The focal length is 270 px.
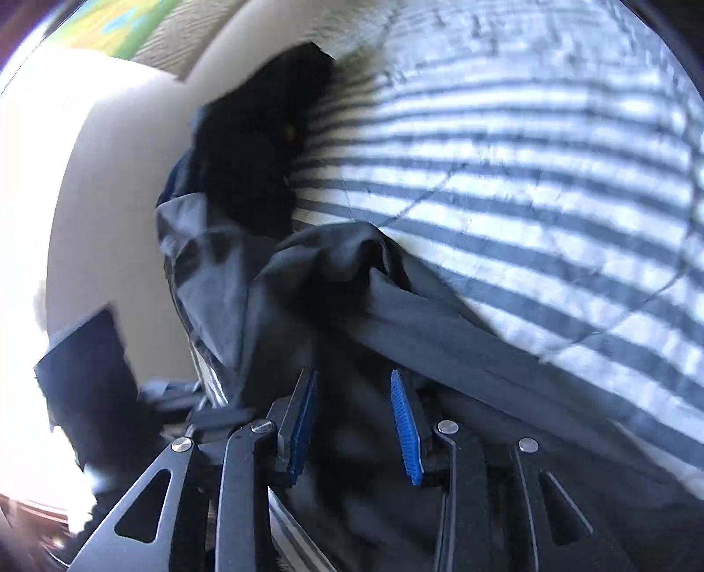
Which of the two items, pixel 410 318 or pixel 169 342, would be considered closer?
pixel 410 318

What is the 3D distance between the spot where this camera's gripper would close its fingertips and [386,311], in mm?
36

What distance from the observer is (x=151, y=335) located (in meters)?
0.54

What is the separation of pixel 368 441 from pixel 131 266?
2.067 ft

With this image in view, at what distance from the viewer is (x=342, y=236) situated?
14.8cm

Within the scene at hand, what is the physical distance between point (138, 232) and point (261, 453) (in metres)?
0.61

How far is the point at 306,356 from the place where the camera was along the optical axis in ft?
0.47

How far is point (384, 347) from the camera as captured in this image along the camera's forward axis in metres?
0.13

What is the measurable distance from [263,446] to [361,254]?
4.09 inches

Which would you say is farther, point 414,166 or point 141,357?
point 141,357

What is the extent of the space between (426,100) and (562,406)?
0.642ft

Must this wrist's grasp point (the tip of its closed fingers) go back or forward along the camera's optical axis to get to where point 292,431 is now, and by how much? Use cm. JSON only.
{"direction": "back", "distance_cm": 5.4}

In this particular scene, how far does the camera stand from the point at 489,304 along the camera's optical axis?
0.11 meters

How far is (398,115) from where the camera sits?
0.535 ft

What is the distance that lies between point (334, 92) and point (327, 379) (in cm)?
29.5

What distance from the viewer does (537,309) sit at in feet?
0.31

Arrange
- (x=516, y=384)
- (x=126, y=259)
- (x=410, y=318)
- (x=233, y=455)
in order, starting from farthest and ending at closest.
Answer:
1. (x=126, y=259)
2. (x=410, y=318)
3. (x=516, y=384)
4. (x=233, y=455)

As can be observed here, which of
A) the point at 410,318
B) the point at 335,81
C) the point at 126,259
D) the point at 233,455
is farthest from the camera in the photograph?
the point at 126,259

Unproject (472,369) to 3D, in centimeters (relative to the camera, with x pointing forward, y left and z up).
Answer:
(10.2, -4.9, -2.7)

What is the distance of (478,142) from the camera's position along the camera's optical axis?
0.12 meters

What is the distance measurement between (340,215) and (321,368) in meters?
0.12

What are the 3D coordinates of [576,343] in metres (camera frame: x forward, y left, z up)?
(0.079, -0.088, -0.016)

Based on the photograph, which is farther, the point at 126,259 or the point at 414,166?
the point at 126,259

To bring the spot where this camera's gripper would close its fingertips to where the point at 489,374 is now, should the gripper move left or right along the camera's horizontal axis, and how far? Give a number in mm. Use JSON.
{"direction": "right", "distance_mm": 54}

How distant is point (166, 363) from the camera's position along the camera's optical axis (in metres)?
0.58

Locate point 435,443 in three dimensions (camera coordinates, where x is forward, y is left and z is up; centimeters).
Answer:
(7.2, -2.5, -4.2)

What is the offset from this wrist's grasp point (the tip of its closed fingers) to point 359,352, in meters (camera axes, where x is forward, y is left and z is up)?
(0.013, -0.002, 0.011)
